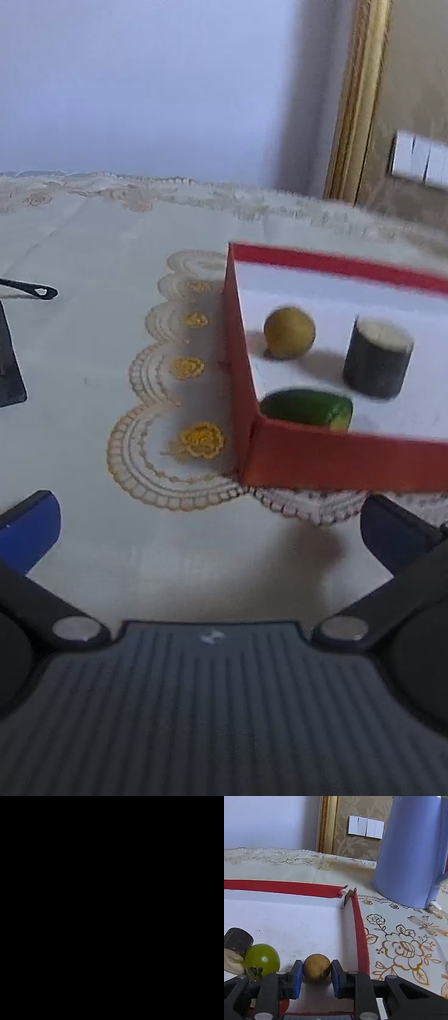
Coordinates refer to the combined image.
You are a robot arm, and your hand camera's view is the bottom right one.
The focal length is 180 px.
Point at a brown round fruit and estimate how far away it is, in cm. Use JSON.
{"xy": [317, 967], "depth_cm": 13.0}
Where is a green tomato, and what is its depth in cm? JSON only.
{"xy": [262, 961], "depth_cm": 13.9}
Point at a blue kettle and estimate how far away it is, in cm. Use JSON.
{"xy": [418, 846], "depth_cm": 24.8}
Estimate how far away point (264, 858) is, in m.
0.468
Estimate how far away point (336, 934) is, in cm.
21.6
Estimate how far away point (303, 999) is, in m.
0.141
